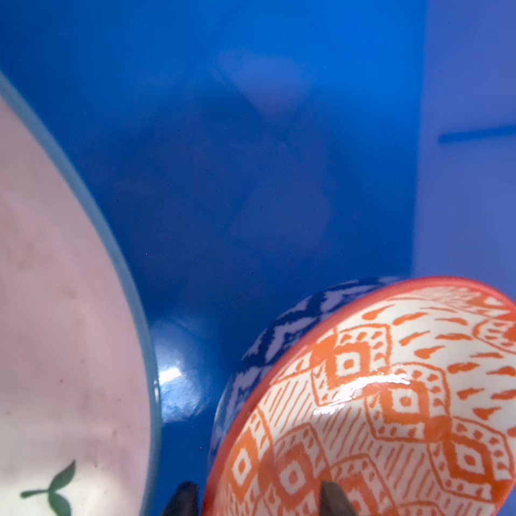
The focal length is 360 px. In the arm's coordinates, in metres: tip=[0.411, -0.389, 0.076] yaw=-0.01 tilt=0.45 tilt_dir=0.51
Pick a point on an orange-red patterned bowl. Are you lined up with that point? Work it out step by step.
Orange-red patterned bowl: pixel (395, 408)
Spot straight below the gripper: (203, 397)
Error right in the picture ≈ 0.078 m
Error up in the picture ≈ -0.010 m
Picture right, in the arm's axes = (cos(yaw), sin(yaw)) = (cos(-0.01), sin(-0.01)) = (1.000, -0.010)
Picture up, in the arm's axes = (-sin(yaw), cos(yaw)) = (0.010, 1.000)
Move = error right × picture right + error up × picture up = 0.078 × (1.000, -0.010) + (-0.010) × (0.010, 1.000) = (0.078, -0.011) m
Target = tip + move = (0.411, -0.389) + (0.078, -0.011) = (0.489, -0.400) m
Length of the move = √(0.078² + (-0.011)²) = 0.079 m
Lined up (within 0.02 m)? 0.079 ≥ 0.02, so no
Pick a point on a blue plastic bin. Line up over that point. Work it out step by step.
Blue plastic bin: pixel (316, 122)
Spot straight below the gripper: (203, 397)
Error right in the picture ≈ 0.045 m
Error up in the picture ≈ 0.098 m
Picture right, in the arm's axes = (cos(yaw), sin(yaw)) = (cos(-0.01), sin(-0.01)) = (1.000, -0.010)
Picture up, in the arm's axes = (-sin(yaw), cos(yaw)) = (0.010, 1.000)
Move = error right × picture right + error up × picture up = 0.045 × (1.000, -0.010) + 0.098 × (0.010, 1.000) = (0.046, 0.098) m
Target = tip + move = (0.411, -0.389) + (0.046, 0.098) = (0.457, -0.291) m
Length of the move = √(0.046² + 0.098²) = 0.108 m
Lined up before the move (within 0.02 m)? 0.108 ≥ 0.02, so no
